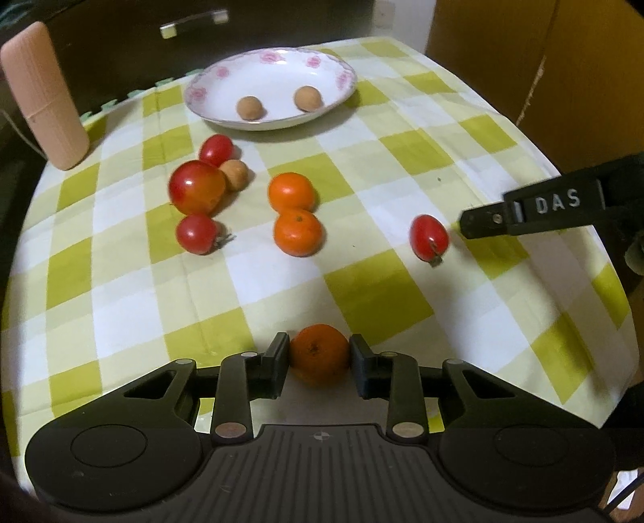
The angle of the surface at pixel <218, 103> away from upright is 73°.
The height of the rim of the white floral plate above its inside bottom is 2.8 cm.
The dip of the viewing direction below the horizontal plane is 60°.
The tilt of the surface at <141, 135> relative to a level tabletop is 0°.
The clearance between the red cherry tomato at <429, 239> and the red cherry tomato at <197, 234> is 13.1 cm.
